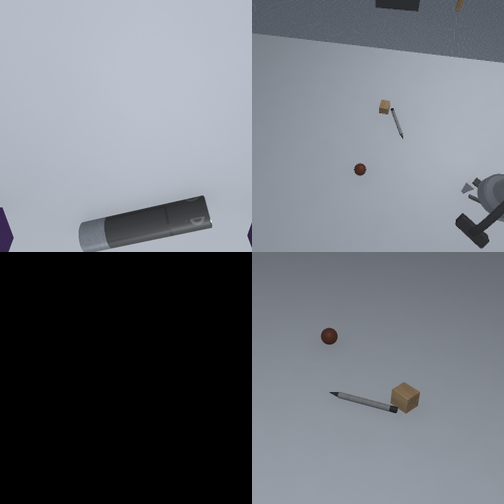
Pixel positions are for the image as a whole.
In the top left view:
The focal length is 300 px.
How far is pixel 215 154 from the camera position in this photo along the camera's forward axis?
8.9 cm

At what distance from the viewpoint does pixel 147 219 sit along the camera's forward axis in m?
0.096

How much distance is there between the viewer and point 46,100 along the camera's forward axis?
0.078 metres

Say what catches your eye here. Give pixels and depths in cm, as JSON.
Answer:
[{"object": "battery", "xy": [145, 224], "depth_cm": 9.6}]

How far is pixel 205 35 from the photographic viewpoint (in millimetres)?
68

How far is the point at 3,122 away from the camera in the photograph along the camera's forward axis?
0.269 feet

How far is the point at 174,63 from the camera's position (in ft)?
0.236
